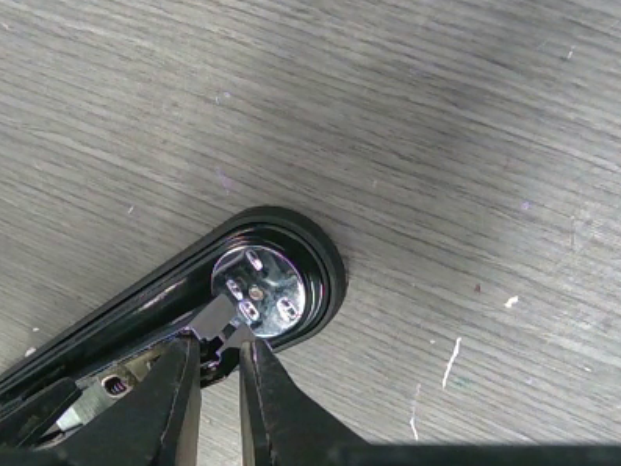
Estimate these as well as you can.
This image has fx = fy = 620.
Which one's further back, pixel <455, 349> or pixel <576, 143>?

pixel <455, 349>

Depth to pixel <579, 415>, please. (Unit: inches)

6.8 inches

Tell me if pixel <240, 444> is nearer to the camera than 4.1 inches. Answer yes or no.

no

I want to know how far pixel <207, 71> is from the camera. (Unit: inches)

6.6 inches

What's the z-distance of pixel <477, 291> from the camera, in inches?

6.6 inches

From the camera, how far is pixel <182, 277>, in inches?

7.2 inches

